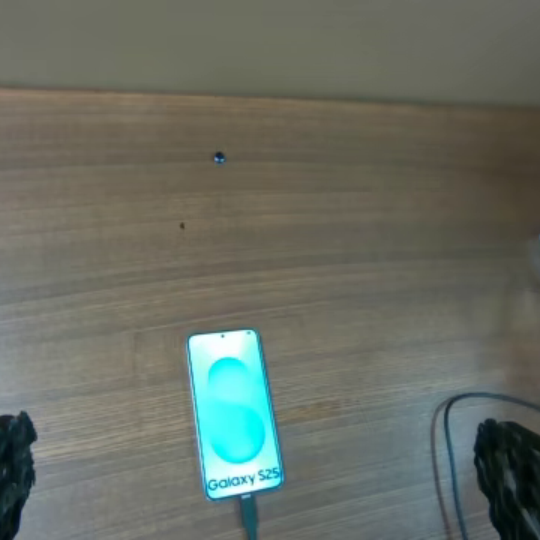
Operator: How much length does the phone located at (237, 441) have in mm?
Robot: 142
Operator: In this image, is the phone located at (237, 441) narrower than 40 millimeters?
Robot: Nope
